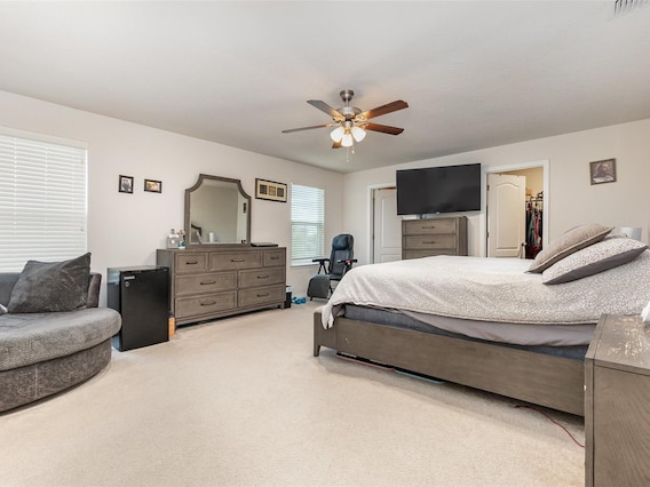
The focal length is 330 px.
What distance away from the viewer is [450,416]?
6.31 ft

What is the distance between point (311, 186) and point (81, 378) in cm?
440

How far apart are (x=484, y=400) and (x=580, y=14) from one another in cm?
241

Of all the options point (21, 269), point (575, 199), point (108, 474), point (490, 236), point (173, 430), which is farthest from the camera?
point (490, 236)

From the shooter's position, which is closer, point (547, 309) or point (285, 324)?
point (547, 309)

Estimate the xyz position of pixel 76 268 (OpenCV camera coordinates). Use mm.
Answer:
(-2092, 207, 2815)

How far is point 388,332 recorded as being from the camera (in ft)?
8.12

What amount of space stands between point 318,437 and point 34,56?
323 cm

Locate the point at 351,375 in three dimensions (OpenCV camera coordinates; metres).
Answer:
(0.21, 1.01, 2.52)

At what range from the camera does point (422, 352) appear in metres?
2.30

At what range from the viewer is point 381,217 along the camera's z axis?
6.24m

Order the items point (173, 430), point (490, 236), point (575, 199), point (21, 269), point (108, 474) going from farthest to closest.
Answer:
point (490, 236) > point (575, 199) > point (21, 269) > point (173, 430) > point (108, 474)

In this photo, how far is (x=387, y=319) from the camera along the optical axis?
99.2 inches

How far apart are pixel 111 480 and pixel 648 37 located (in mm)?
3890

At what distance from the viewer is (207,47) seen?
228 cm

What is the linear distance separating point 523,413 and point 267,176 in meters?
4.44

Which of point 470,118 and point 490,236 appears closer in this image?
point 470,118

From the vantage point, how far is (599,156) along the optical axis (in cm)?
392

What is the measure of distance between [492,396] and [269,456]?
1493 mm

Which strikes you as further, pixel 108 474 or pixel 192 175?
pixel 192 175

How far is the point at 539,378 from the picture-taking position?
1857 millimetres

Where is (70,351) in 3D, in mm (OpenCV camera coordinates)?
(-1693, 719, 2227)

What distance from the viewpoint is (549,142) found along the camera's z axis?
4.28 meters
